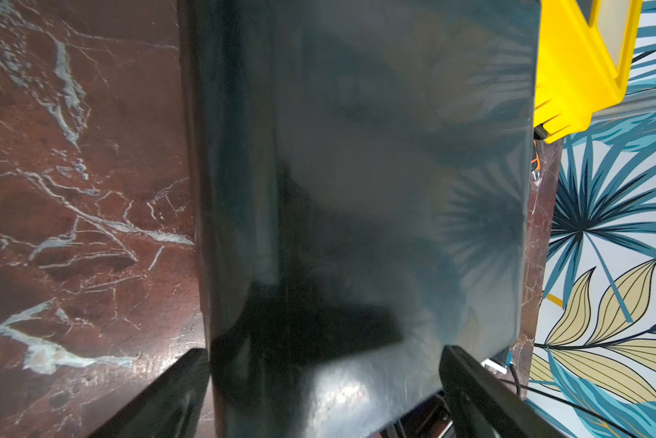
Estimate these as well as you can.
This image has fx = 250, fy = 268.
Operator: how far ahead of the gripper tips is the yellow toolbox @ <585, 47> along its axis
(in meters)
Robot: Approximately 0.16 meters.
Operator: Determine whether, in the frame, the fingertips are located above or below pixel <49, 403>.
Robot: The fingertips appear above pixel <49, 403> in the frame.
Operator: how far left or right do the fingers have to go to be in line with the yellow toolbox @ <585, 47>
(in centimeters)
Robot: Estimate: 20 centimeters right.
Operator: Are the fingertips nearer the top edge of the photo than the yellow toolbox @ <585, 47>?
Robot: No.
